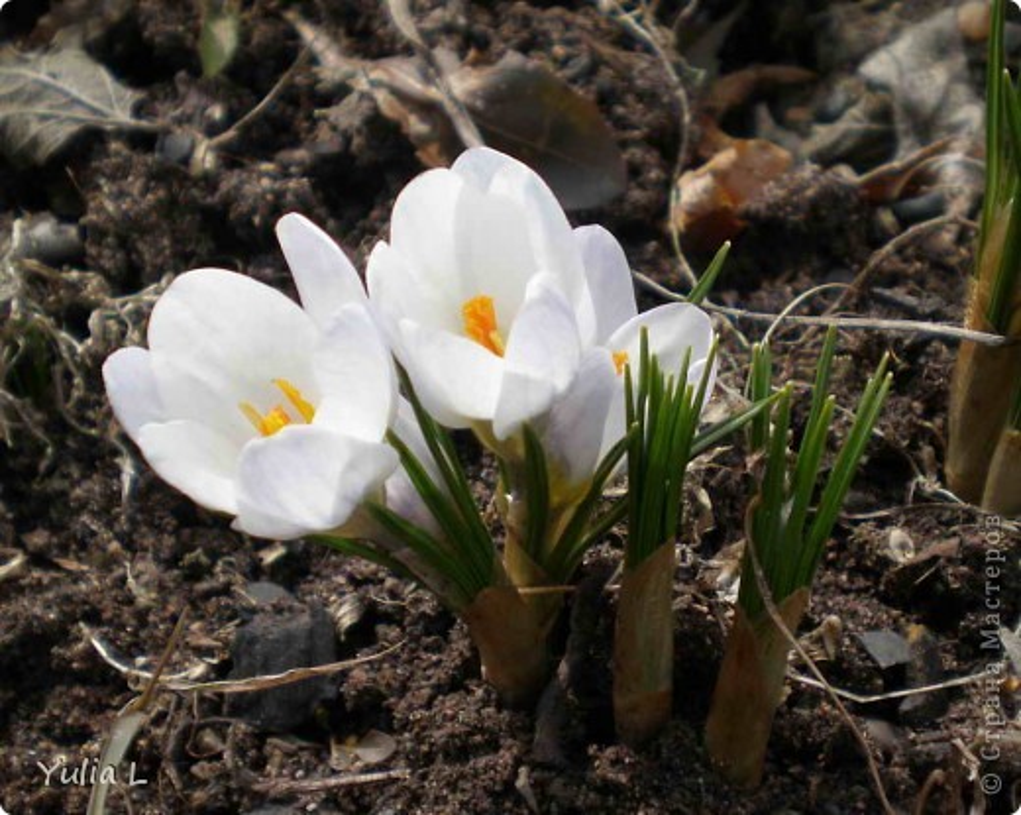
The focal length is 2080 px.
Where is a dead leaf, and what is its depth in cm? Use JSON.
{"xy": [495, 112], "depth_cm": 47.5}
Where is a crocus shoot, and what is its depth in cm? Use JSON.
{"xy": [317, 436], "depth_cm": 30.1}
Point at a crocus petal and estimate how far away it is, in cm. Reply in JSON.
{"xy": [533, 218], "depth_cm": 31.8}
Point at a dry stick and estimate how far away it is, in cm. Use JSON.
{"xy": [833, 319], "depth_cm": 37.3}
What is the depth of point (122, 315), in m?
0.453
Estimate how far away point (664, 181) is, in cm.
48.3
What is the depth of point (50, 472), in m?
0.451
